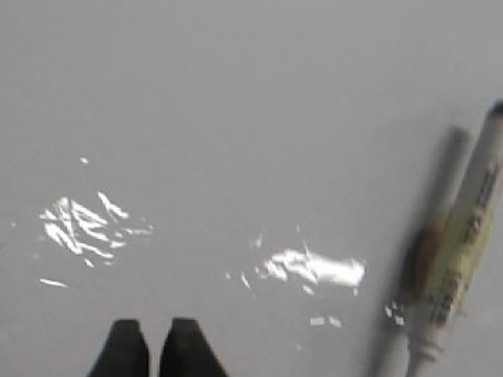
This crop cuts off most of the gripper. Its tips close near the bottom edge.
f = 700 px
Question: Do I correct left or right to get aligned with the pen located at <455, 253>?
Answer: right

Question: In the direction the gripper is pointing, how far off is the pen located at <455, 253> (cm)?
Answer: 14.8

